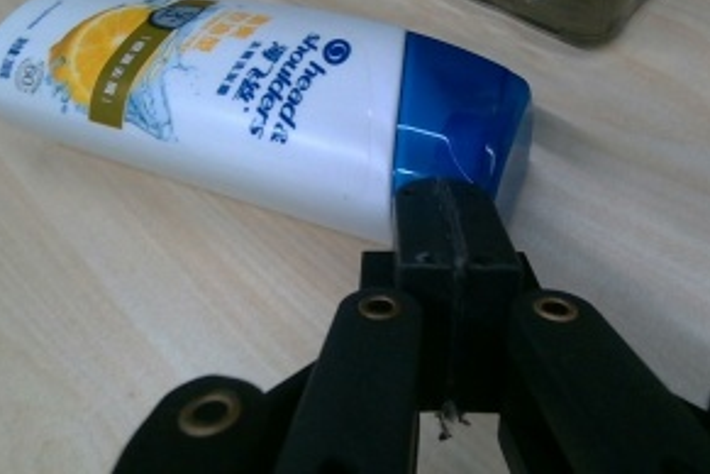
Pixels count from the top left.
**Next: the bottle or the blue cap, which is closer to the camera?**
blue cap

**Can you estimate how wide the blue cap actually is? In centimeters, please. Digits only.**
2.6

